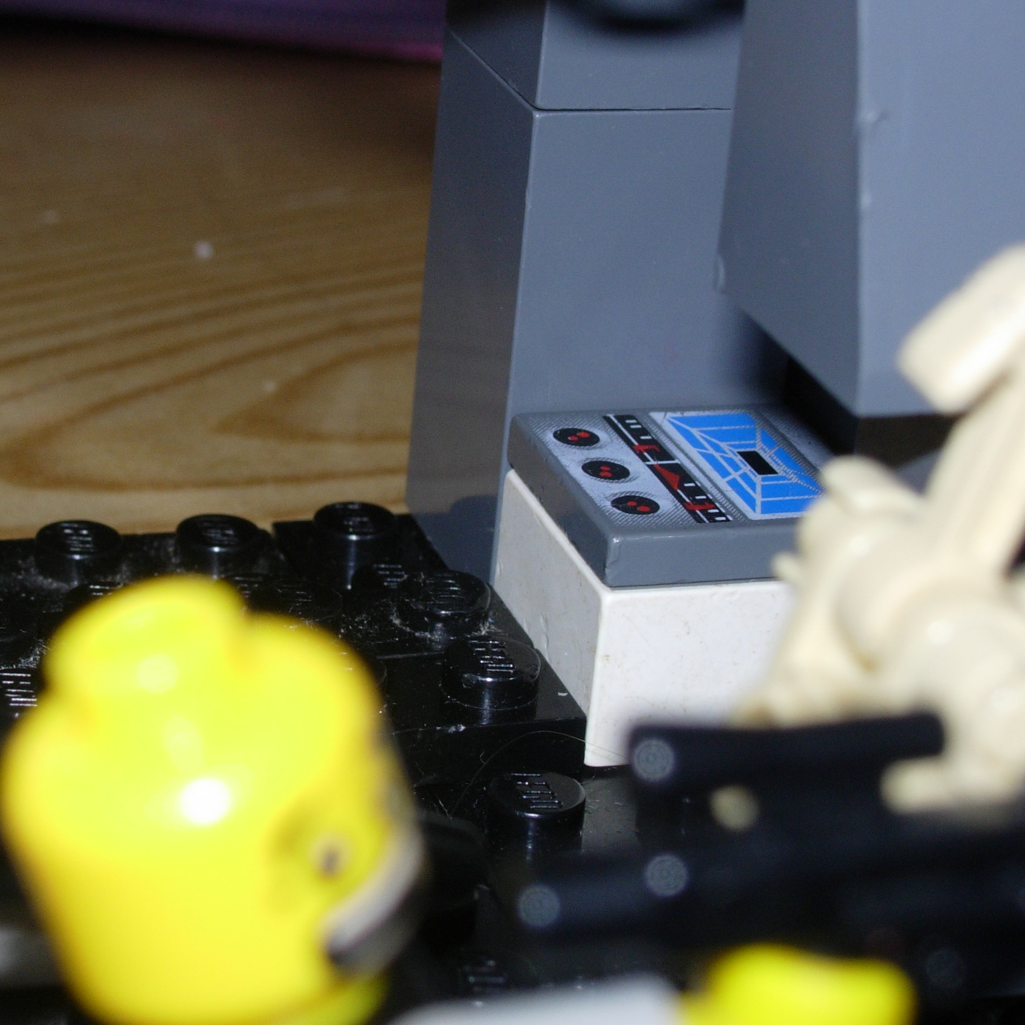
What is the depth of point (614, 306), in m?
0.196
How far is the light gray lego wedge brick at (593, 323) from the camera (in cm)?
20.4
